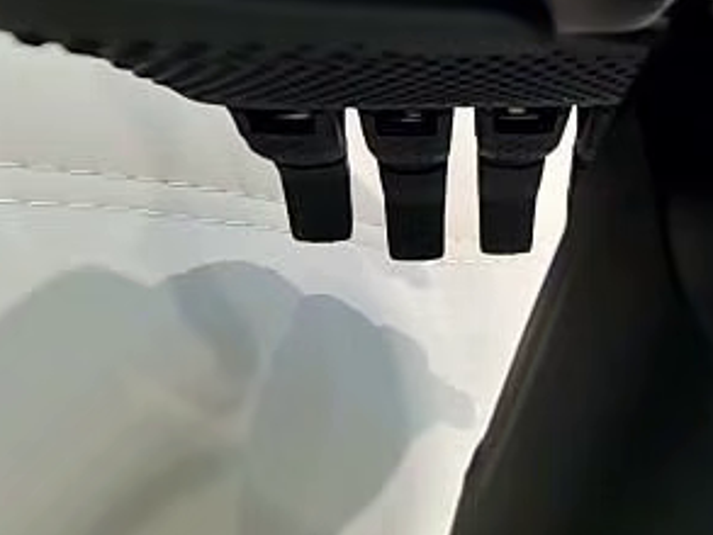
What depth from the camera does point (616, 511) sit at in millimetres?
68

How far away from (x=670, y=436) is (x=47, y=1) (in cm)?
6.3

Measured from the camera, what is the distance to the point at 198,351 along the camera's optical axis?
0.516 feet

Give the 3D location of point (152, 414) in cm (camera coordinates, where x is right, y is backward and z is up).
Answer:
(-3.7, -15.1, -2.7)

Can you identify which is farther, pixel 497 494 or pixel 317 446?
pixel 317 446

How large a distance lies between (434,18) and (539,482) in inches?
1.88

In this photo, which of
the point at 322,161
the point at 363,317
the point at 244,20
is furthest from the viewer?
the point at 363,317

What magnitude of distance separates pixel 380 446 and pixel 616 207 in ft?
0.401

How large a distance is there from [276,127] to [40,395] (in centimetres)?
6.4

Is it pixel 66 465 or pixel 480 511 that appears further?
pixel 66 465

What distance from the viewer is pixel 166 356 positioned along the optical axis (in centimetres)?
15.4

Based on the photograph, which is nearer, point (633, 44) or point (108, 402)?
point (633, 44)

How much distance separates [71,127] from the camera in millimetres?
150

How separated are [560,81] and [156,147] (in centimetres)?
10.0

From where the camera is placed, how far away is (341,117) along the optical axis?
12.0 cm

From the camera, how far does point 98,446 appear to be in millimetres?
146

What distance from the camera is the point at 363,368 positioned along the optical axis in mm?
177

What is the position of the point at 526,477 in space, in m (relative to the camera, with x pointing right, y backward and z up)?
(0.018, -0.079, -0.022)

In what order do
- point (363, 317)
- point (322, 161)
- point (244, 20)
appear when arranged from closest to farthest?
point (244, 20)
point (322, 161)
point (363, 317)

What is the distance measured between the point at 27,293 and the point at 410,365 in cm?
8.3

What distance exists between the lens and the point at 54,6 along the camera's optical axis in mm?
65

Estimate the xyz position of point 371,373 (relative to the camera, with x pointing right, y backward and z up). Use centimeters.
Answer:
(0.4, -17.8, -2.4)

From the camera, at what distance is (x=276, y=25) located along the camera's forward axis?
0.066 meters
